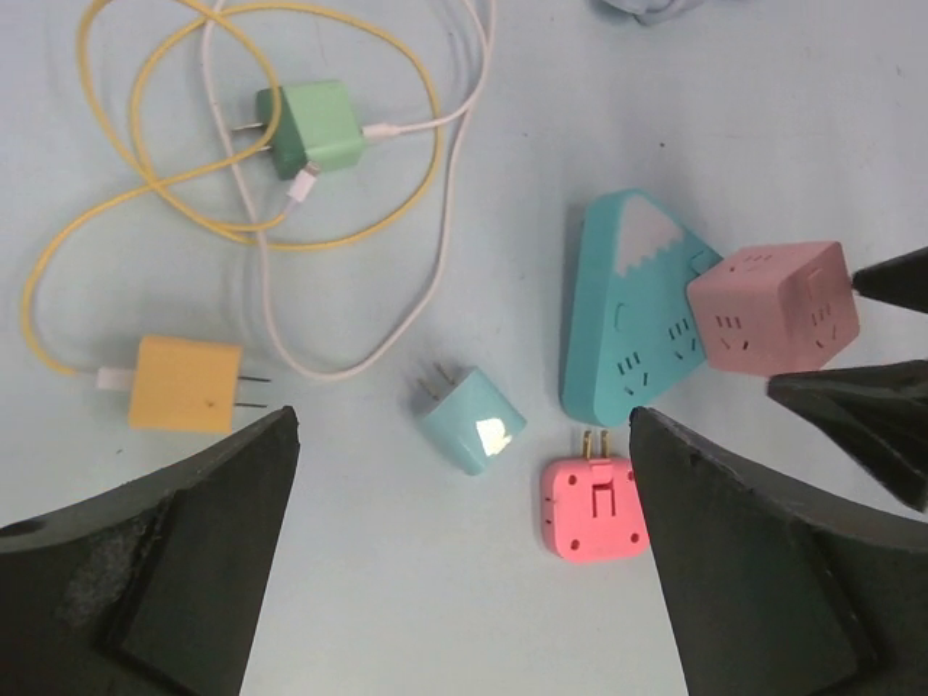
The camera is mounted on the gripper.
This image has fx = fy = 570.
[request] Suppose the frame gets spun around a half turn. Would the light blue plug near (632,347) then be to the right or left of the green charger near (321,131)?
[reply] left
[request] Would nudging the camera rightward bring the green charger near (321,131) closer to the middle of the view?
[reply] no
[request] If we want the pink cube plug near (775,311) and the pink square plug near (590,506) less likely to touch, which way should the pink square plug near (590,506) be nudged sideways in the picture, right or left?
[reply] left
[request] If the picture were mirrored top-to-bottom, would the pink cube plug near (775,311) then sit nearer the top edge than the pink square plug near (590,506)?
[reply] no
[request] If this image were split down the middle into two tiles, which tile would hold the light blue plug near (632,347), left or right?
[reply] right
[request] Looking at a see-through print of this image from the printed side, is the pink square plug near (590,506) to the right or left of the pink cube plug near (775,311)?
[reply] left
